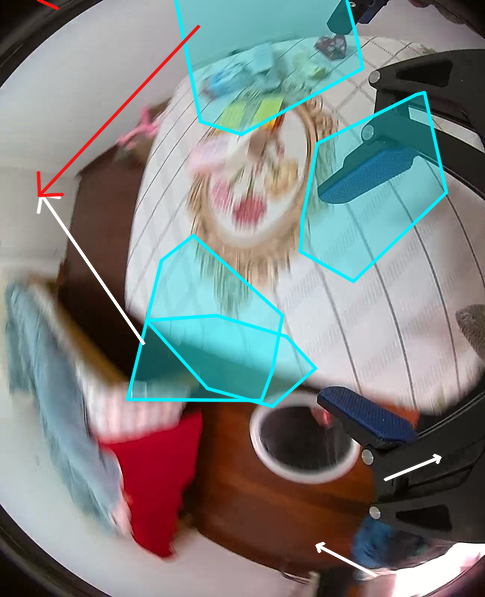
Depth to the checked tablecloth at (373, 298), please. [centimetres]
20.3 centimetres.
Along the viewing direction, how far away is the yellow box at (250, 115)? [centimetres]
24.4 centimetres.
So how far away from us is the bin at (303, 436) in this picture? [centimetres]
53.7 centimetres.
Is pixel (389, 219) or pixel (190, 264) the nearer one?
Pixel (389, 219).
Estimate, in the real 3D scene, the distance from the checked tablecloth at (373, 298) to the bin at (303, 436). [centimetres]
51.0 centimetres.
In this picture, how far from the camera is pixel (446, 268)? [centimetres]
16.4 centimetres.
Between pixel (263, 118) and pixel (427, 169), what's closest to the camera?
Pixel (427, 169).
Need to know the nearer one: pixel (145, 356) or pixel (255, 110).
Pixel (255, 110).
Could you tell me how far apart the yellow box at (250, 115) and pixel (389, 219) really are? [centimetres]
22.9 centimetres.
